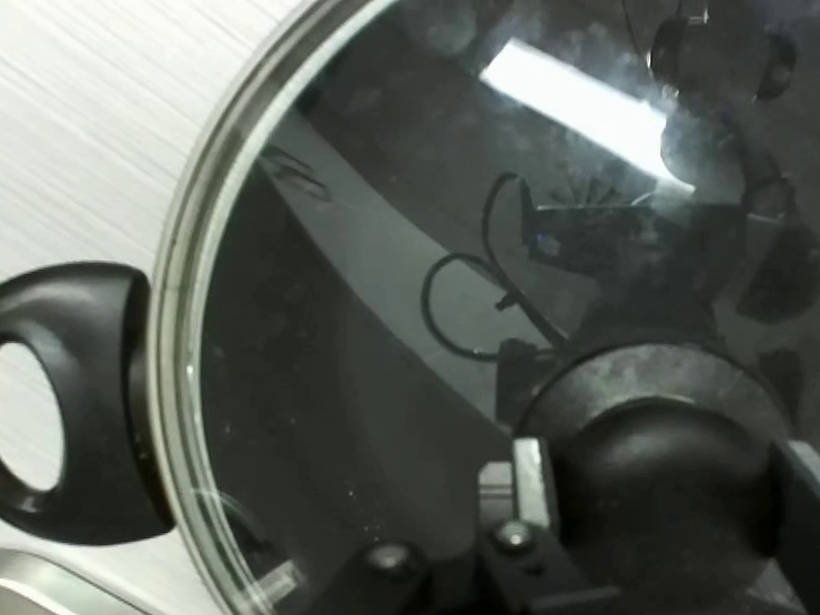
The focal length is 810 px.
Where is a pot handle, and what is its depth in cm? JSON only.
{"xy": [102, 423], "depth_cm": 21.0}
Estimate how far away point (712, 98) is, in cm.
17.8
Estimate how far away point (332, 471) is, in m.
0.217
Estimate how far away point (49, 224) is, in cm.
31.1
